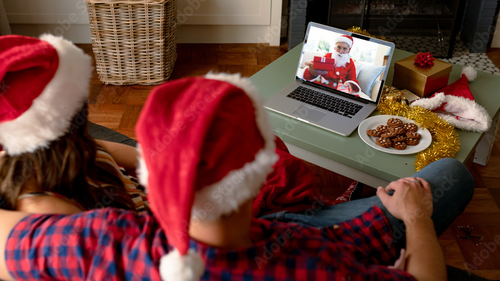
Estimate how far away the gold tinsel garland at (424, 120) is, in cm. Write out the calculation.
Endpoints: (382, 99), (425, 166)
Real span ≈ 25.2 cm
Span in pixels = √((425 - 382)² + (166 - 99)²) = 80 px
Focal length ≈ 470 px
Distance from the camera = focal length × real span / span in pixels = 470 × 25.2 / 80 = 148.1 cm
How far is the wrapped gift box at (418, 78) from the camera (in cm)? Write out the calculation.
Endpoints: (394, 68), (448, 83)
Real span ≈ 20.7 cm
Span in pixels = √((448 - 394)² + (83 - 68)²) = 56 px
Distance from the camera = focal length × real span / span in pixels = 470 × 20.7 / 56 = 173.7 cm
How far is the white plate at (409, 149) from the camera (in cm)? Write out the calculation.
Endpoints: (357, 130), (432, 139)
Real span ≈ 24.2 cm
Span in pixels = √((432 - 357)² + (139 - 130)²) = 76 px
Distance from the camera = focal length × real span / span in pixels = 470 × 24.2 / 76 = 149.7 cm
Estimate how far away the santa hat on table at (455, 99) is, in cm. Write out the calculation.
Endpoints: (411, 106), (472, 66)
Real span ≈ 24.9 cm
Span in pixels = √((472 - 411)² + (106 - 66)²) = 73 px
Distance from the camera = focal length × real span / span in pixels = 470 × 24.9 / 73 = 160.3 cm
